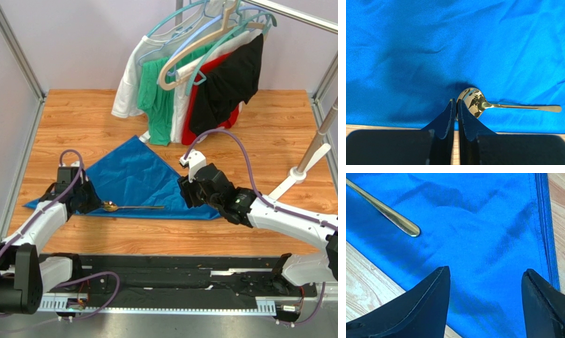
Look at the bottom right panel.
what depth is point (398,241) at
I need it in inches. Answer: It's roughly 10.3 in from the lens.
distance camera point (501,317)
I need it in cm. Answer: I'd say 24.5 cm.
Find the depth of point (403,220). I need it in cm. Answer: I'd say 26.1 cm.
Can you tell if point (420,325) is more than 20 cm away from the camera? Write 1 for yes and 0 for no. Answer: 0
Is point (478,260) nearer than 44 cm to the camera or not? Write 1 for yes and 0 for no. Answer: 1
